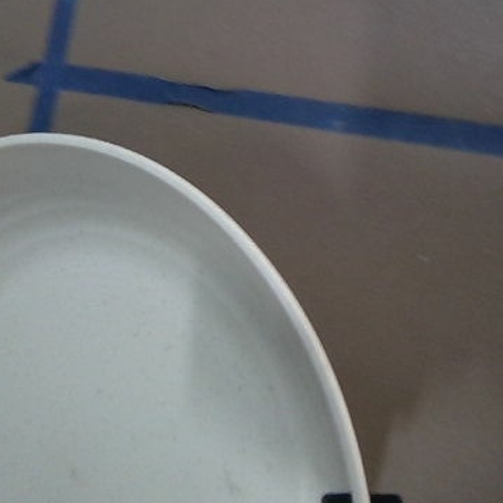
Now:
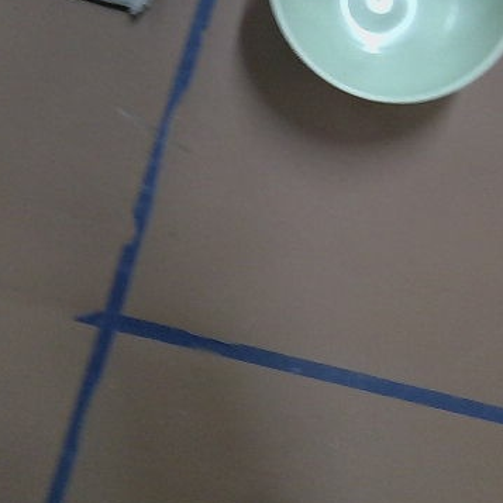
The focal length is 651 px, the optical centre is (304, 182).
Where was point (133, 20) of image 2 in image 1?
out of view
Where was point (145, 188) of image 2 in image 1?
out of view
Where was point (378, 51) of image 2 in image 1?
out of view
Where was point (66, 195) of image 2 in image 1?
out of view
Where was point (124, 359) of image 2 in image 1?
[70, 129]
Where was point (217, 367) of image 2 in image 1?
[203, 127]
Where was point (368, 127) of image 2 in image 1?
out of view
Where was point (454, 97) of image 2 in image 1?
out of view
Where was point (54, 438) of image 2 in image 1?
out of view
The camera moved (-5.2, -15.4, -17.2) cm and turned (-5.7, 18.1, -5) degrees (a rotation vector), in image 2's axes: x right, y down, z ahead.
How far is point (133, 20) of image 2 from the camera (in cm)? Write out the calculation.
Same point in image 1: out of view, so can't triangulate
Estimated depth ~ 37.3 cm
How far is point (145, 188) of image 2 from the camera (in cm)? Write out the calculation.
Same point in image 1: out of view, so can't triangulate
Estimated depth ~ 37.3 cm
